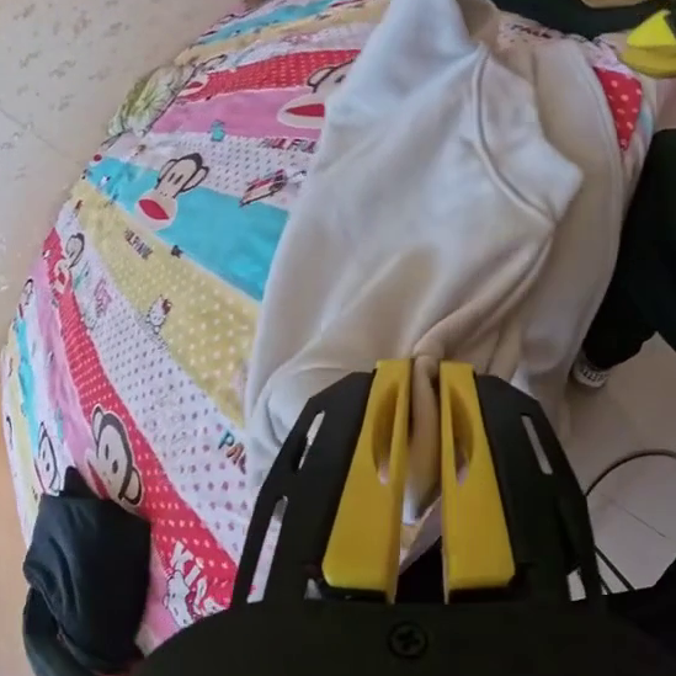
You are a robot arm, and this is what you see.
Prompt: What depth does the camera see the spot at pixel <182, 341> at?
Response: That's 431 mm.

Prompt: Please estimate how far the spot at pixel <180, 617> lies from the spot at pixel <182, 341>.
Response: Roughly 334 mm.

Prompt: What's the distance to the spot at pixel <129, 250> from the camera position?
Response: 630 mm, roughly.

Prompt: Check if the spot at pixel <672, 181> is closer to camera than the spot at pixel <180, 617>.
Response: yes

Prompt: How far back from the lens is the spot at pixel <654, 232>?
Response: Close to 252 mm.

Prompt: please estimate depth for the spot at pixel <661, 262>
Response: Close to 250 mm.

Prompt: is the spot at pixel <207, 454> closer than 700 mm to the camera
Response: yes

